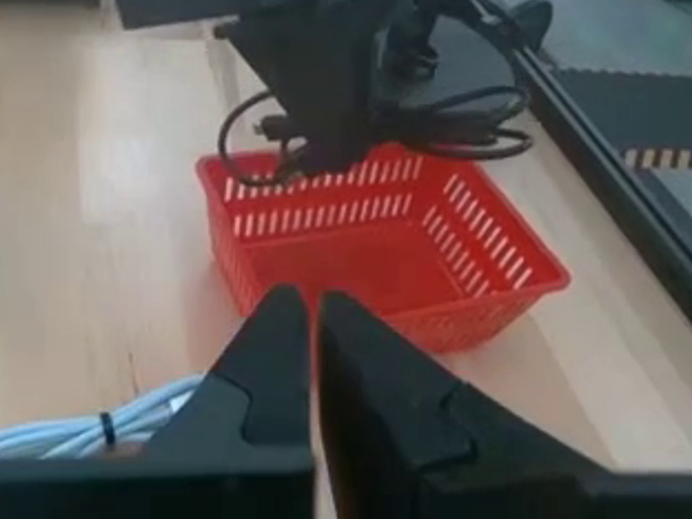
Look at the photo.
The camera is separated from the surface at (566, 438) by 14.1in.
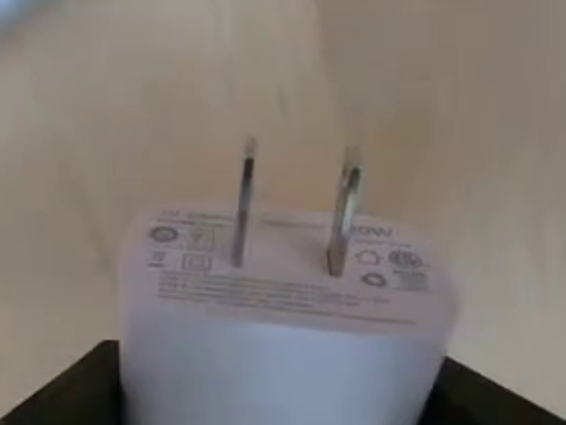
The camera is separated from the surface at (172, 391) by 3.1in.
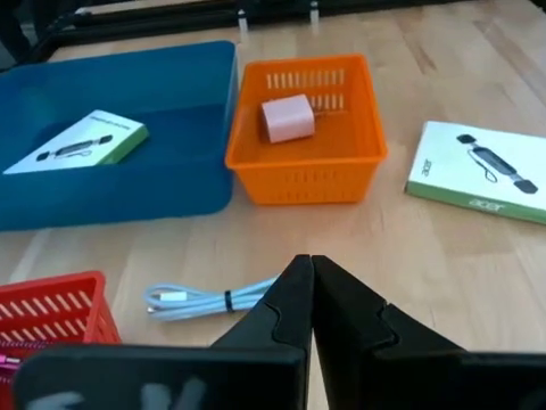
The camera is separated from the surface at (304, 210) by 11.8in.
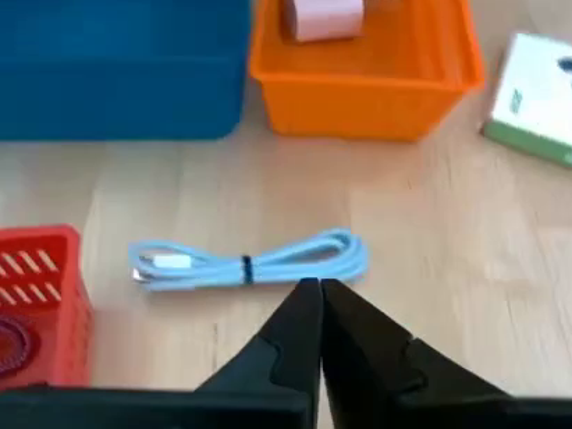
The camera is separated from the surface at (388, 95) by 8.9in.
